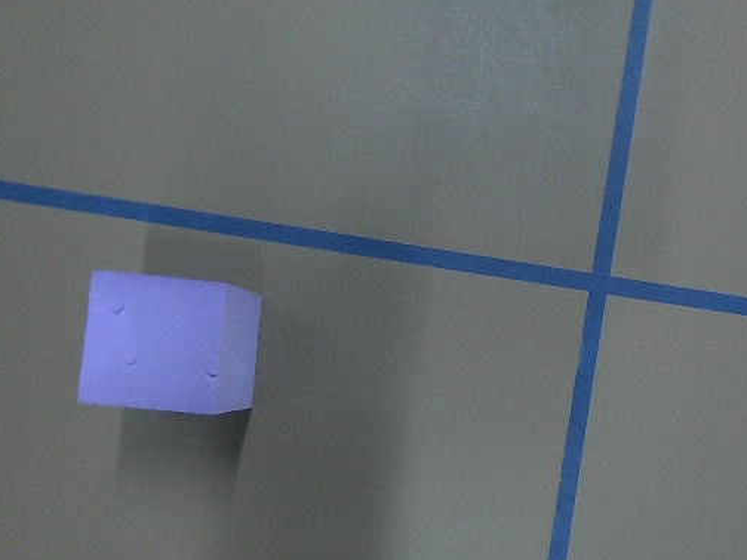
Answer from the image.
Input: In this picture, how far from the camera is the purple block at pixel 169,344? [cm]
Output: 30.8 centimetres.
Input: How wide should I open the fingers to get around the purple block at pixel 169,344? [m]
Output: 0.077 metres.
